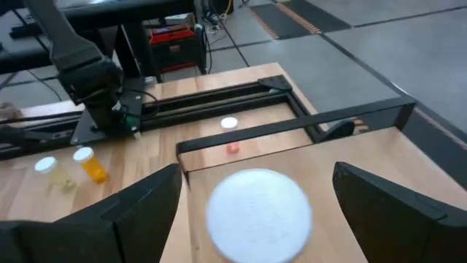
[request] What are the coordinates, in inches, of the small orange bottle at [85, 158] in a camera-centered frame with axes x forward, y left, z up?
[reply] (13.7, 8.9, -1.5)
